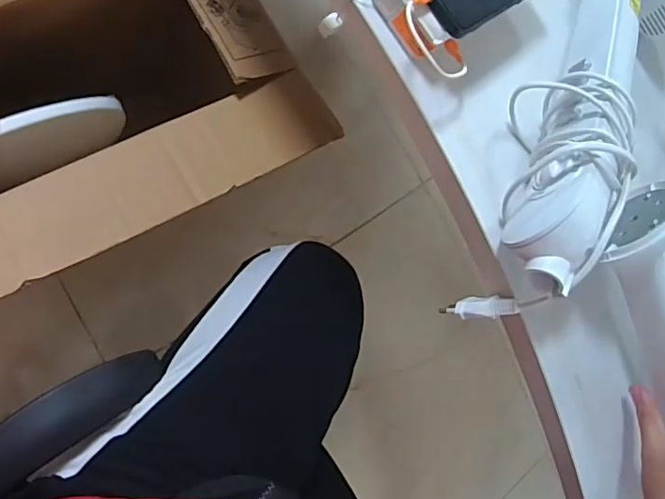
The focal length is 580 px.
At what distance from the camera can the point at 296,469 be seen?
60.4 centimetres

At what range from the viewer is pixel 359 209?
126.3 cm

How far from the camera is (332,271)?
68.1cm

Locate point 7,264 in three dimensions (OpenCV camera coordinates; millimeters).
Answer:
(-304, 22, 486)

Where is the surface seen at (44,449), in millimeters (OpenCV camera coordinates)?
(-240, 188, 448)

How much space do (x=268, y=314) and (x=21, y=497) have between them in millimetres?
303

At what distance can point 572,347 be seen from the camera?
1.507 ft

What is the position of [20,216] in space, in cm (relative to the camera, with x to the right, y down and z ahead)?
(-30.4, -2.7, 50.8)

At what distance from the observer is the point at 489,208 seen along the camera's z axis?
428mm

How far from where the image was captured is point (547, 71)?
1.626ft

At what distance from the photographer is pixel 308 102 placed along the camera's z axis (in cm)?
66.1

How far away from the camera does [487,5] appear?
40.2cm

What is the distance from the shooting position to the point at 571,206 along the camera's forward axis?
0.362 meters

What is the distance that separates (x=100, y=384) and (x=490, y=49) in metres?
0.452

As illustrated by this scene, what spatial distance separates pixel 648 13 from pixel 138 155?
58.8 cm
